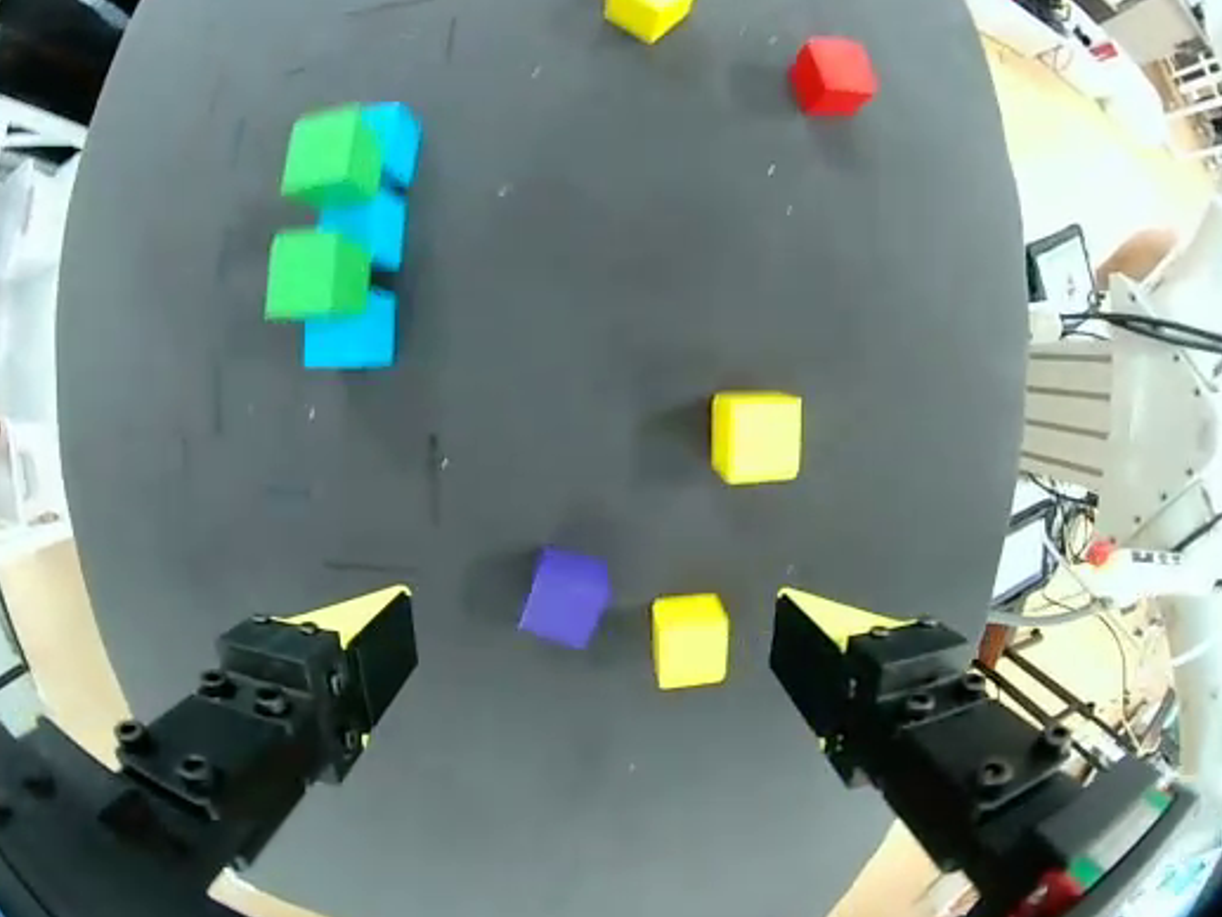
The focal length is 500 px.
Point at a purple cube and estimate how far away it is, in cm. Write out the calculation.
Location: (568, 594)
Edge pixels: (532, 587), (607, 610)
Size in pixels = sqrt((607 - 532)^2 + (610 - 587)^2) = 78 px
Physical size: about 3.2 cm
Depth = focal length * physical size / size in pixels = 500 * 3.2 / 78 = 20.5 cm
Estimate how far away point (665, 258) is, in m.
0.208
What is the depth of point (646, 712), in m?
0.231
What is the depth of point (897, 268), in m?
0.208
